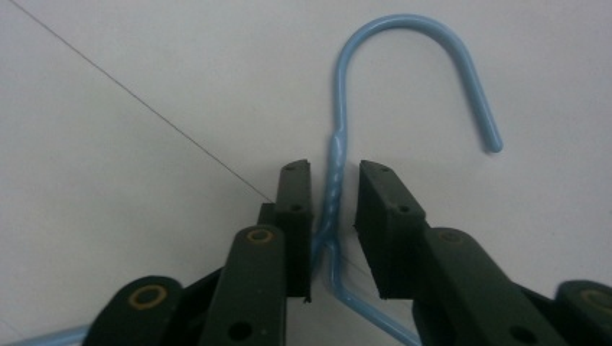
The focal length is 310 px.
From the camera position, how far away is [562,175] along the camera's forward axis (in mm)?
108

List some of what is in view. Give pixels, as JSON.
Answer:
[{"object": "hanger", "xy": [332, 192]}]

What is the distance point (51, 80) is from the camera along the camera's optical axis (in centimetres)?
11.2

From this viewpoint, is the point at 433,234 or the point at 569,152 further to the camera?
the point at 569,152

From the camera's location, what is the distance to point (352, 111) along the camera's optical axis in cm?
11.0

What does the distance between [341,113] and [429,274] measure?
6.3 cm

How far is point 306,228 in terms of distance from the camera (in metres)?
0.07

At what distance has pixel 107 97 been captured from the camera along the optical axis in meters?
0.11

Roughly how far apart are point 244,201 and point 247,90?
39 mm

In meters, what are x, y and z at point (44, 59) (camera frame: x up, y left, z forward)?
(0.041, 0.095, 0.113)

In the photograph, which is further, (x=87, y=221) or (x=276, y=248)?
(x=87, y=221)

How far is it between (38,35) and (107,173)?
2.24 inches

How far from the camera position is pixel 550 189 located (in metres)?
0.11

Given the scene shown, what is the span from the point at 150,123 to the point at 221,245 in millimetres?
50

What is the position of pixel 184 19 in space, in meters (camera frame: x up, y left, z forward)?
(0.056, 0.043, 0.112)

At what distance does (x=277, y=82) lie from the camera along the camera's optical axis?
111mm

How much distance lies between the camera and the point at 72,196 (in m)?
0.11

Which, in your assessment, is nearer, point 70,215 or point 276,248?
point 276,248
